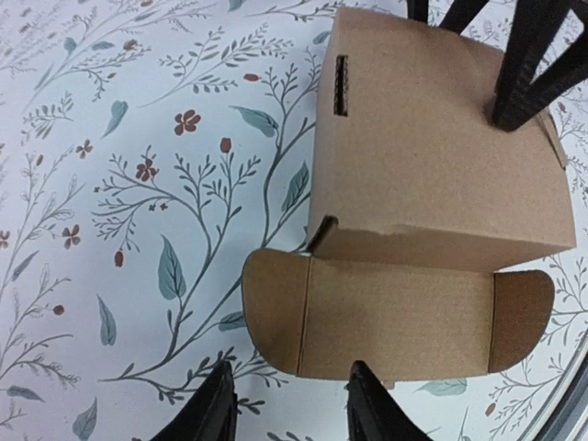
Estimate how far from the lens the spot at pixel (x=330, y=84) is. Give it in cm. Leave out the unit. 11.5
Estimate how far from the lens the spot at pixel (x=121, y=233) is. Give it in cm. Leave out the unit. 14.8
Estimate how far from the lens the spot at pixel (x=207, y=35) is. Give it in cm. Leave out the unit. 18.8
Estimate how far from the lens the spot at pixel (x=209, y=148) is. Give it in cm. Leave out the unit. 16.3
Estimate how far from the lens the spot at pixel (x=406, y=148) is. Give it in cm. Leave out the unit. 9.8
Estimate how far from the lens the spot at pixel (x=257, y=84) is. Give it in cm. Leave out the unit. 17.6
